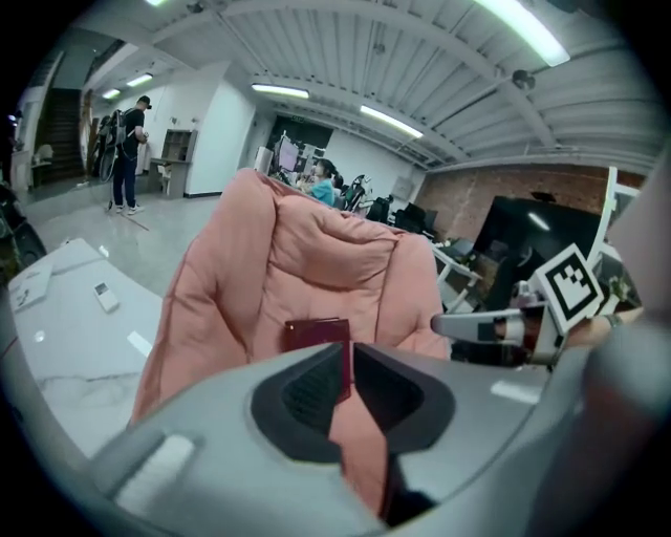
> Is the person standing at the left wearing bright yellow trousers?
No, they are dark.
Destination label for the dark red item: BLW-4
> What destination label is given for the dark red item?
BLW-4
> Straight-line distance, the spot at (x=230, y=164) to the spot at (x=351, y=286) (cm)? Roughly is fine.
443
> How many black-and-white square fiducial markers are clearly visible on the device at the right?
There is one clearly visible marker.
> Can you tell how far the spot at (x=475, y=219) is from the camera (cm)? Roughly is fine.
211
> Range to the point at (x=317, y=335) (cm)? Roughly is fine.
36
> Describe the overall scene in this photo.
A gripper with dark jaw pads reaches toward a chair draped with a puffy pink garment or cover, with a dark red item in front of it. Behind it is a large indoor workspace with a white ribbed ceiling, bright strip lights and a brick wall. A few people and some desks with equipment are in the background.
